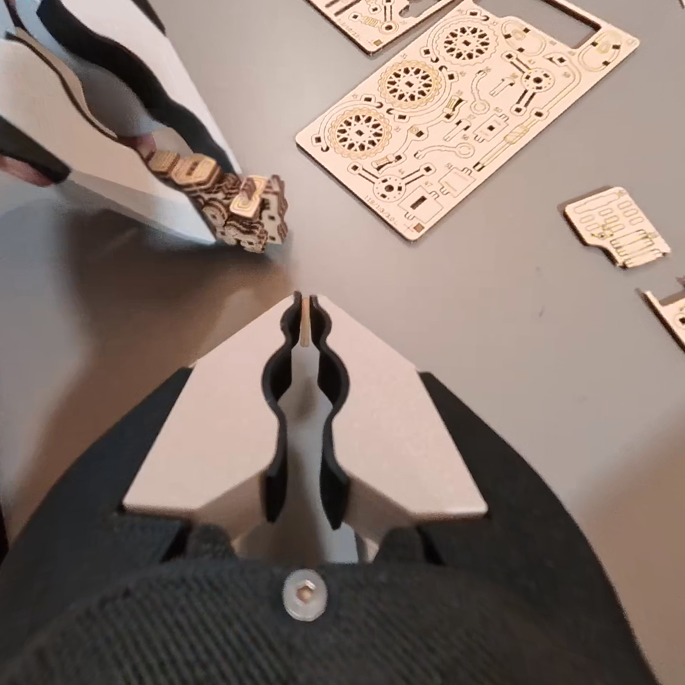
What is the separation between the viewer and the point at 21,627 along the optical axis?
0.047 m

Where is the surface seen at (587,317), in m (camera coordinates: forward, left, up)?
(0.177, -0.105, 0.011)

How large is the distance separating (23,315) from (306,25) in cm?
23.7

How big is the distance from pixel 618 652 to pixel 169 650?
56 mm

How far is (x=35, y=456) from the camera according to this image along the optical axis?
0.168 m

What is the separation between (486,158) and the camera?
19.7 centimetres

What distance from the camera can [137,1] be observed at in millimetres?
135

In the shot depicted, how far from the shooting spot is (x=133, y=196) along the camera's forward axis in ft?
0.454

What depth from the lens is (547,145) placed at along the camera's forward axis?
200mm

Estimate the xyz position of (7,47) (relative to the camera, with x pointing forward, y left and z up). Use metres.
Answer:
(0.106, 0.104, 0.092)

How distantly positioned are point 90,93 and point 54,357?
0.410 feet

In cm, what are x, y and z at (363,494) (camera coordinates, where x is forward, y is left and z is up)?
(7.0, -0.3, -2.7)

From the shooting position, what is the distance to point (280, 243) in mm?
181

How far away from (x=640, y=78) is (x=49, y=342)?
33.2 cm

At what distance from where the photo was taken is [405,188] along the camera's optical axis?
195 millimetres

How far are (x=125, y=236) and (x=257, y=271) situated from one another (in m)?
0.079

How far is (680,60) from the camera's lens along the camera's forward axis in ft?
0.686
